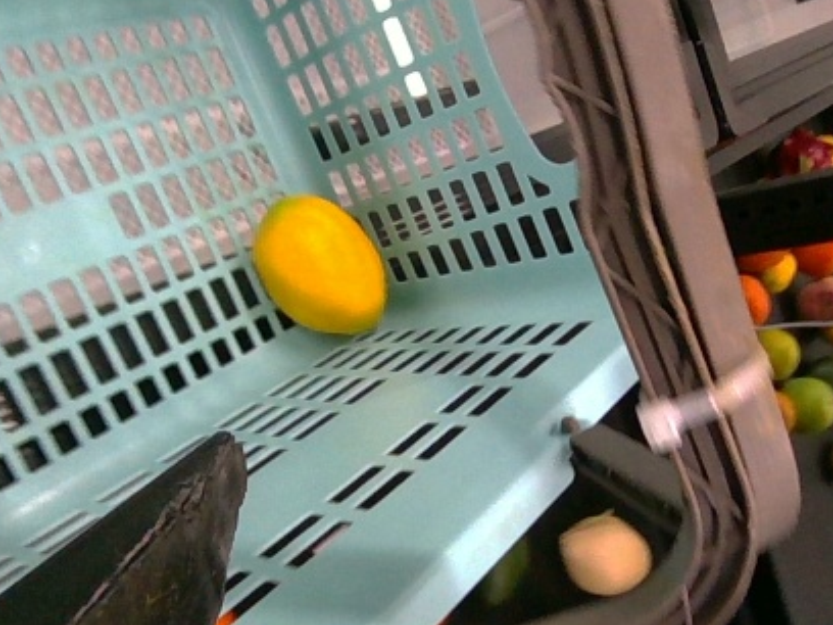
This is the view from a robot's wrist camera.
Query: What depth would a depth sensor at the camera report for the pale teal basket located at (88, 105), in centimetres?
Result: 36.7
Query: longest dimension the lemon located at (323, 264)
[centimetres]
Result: 8.0
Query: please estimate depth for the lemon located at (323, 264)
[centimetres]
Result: 39.1
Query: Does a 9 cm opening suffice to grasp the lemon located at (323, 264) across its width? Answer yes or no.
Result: Yes.
